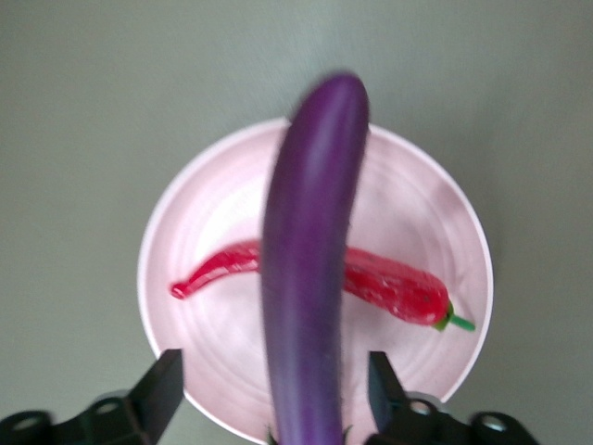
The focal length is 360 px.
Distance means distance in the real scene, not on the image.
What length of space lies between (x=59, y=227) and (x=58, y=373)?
10.4 centimetres

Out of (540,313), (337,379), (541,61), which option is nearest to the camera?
(337,379)

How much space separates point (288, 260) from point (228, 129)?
0.102 m

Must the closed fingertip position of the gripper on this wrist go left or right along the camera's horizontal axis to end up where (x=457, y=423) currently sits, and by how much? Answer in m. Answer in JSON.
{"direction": "right", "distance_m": 0.058}

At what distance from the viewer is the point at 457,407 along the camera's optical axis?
23.6 cm

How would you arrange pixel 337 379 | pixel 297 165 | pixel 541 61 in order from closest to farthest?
1. pixel 297 165
2. pixel 337 379
3. pixel 541 61

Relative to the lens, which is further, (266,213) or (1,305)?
(1,305)

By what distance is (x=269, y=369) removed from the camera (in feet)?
0.570

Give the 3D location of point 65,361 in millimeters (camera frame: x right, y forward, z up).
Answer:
(-162, 246, -93)

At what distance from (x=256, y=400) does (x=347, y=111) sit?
0.183 metres

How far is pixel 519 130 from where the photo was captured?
0.202 meters

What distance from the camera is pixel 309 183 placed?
14.6 centimetres

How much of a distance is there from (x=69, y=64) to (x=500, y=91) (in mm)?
249

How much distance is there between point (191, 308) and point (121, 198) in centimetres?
8.1

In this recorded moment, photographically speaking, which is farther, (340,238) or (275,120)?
(275,120)

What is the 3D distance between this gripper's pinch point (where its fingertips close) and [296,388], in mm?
16

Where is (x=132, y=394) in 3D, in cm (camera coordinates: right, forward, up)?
(-5.5, 11.6, -5.5)

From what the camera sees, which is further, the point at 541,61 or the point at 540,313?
the point at 540,313

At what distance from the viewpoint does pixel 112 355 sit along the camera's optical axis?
0.243 metres

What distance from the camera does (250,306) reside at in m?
0.224

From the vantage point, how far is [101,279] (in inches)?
9.19

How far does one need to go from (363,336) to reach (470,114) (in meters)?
0.146

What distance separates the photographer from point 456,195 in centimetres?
18.9

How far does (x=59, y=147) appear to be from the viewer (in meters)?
0.219

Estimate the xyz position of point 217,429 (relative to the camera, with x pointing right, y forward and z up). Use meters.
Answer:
(-0.058, 0.250, -0.143)

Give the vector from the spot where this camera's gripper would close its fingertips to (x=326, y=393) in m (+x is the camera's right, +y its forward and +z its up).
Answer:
(0.023, 0.004, -0.016)

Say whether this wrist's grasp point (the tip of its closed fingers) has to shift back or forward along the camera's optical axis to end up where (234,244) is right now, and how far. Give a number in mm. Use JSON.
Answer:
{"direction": "forward", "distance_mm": 52}
